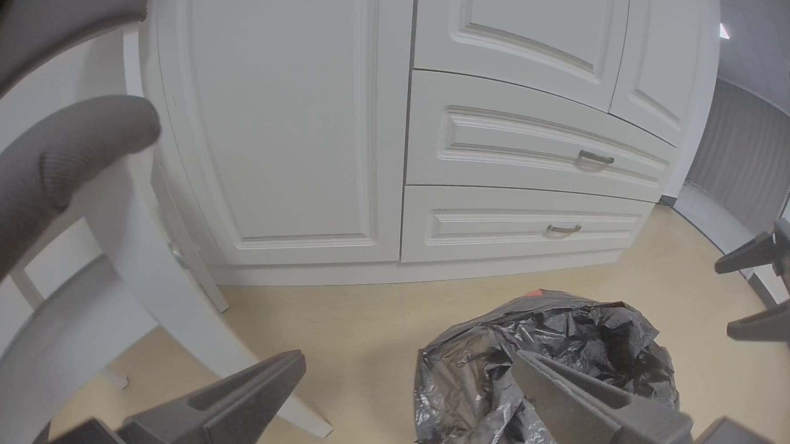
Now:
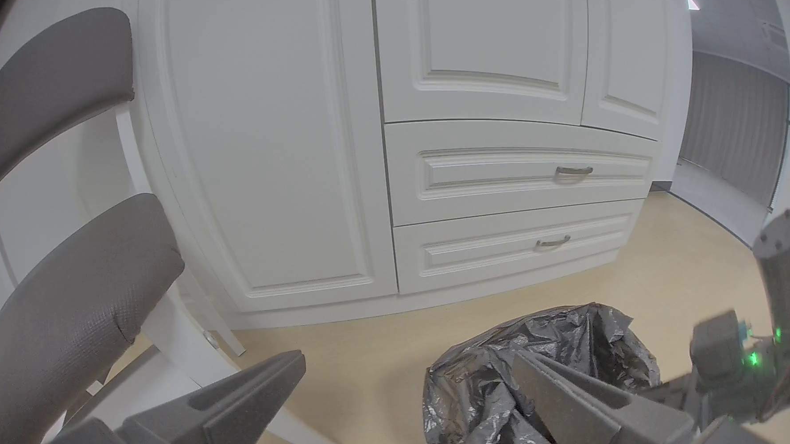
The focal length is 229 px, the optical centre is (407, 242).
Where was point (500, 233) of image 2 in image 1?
[514, 211]
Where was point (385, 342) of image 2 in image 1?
[379, 312]
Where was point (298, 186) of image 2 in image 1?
[309, 125]
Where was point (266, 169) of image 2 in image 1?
[276, 103]
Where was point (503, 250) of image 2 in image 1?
[514, 229]
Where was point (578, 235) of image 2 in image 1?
[588, 227]
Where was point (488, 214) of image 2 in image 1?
[505, 187]
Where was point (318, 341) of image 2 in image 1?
[308, 304]
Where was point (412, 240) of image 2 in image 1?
[423, 203]
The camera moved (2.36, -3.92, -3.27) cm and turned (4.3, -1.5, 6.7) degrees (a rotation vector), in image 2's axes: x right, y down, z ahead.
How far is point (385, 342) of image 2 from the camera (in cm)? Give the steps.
Match in image 1: (379, 312)
Lens distortion: small
Corrected for the turn = (379, 312) rotated by (-4.3, 1.5, -6.7) degrees = (394, 334)
Shift in x = 394 - 385 = 9 px, too small to triangulate
Depth ≈ 51.0 cm
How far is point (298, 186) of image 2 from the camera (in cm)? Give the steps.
Match in image 1: (309, 125)
Lens distortion: too large to triangulate
Depth ≈ 35.2 cm
